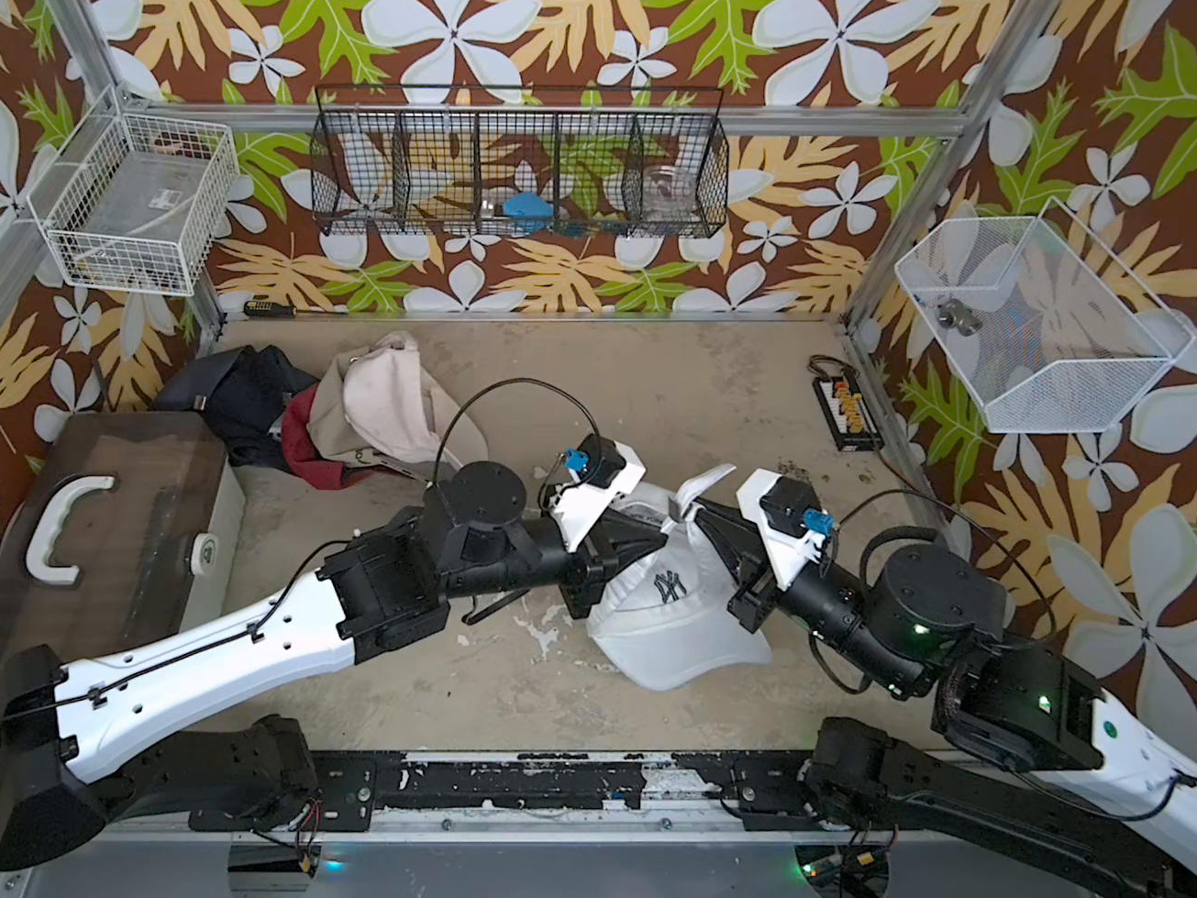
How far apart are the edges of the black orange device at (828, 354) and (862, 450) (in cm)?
19.0
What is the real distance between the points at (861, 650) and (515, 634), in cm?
47.5
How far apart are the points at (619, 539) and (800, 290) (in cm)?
86.6
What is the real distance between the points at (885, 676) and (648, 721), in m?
0.40
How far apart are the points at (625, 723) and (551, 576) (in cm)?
38.0
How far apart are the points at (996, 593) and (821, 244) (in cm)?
85.7
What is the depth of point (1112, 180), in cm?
73.7
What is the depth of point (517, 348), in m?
1.20
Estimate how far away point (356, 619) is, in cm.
47.6
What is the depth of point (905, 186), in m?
1.06
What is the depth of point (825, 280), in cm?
122.1
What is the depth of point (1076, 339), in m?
0.78
